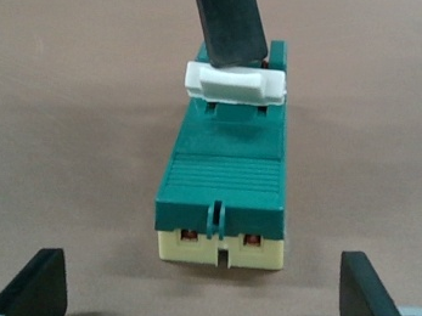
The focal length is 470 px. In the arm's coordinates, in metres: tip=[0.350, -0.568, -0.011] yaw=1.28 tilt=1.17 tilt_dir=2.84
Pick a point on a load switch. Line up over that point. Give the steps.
Load switch: pixel (222, 166)
Where the gripper would land: (202, 278)
Offset right in the picture ≈ 0.007 m
Offset up in the picture ≈ 0.022 m
Picture right, in the arm's axes = (cos(yaw), sin(yaw)) = (cos(1.28), sin(1.28)) = (0.287, 0.958)
Picture up, in the arm's axes = (-sin(yaw), cos(yaw)) = (-0.958, 0.287)
Move = offset right × picture right + offset up × picture up = 0.007 × (0.287, 0.958) + 0.022 × (-0.958, 0.287) = (-0.019, 0.013) m
Target = tip + move = (0.350, -0.568) + (-0.019, 0.013) = (0.331, -0.555) m
Distance to move = √((-0.019)² + 0.013²) = 0.023 m
Lined up to begin with (within 0.02 m)? 0.023 ≥ 0.02, so no
